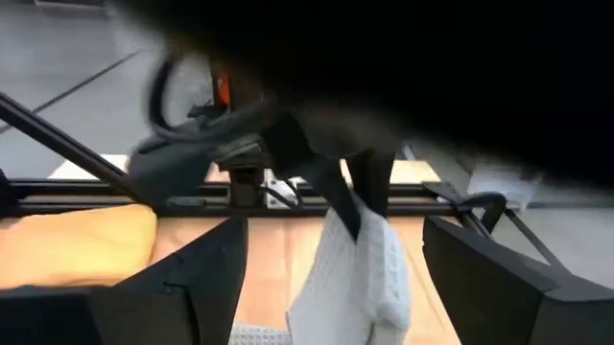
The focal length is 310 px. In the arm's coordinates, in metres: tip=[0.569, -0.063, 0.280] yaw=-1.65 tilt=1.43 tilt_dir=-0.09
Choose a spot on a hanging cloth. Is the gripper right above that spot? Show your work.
Hanging cloth: at (360, 273)
Where the gripper would land: (338, 228)
Gap right in the picture ~ 0.016 m
Gap up in the picture ~ 0.016 m (measured parallel to the ground, though from here the point appears below the landing spot)
Picture right, in the arm's axes = (cos(yaw), sin(yaw)) = (cos(-1.65), sin(-1.65)) = (-0.079, -0.997)
Picture up, in the arm's axes = (-sin(yaw), cos(yaw)) = (0.997, -0.079)
Move = gap right * picture right + gap up * picture up = 0.016 * (-0.079, -0.997) + 0.016 * (0.997, -0.079) = (0.015, -0.017) m
Target = tip + move = (0.569, -0.063) + (0.015, -0.017) = (0.584, -0.080) m
Length of the move = sqrt(0.015**2 + (-0.017)**2) = 0.023 m
Lined up (within 0.02 m)? 0.023 >= 0.02, so no
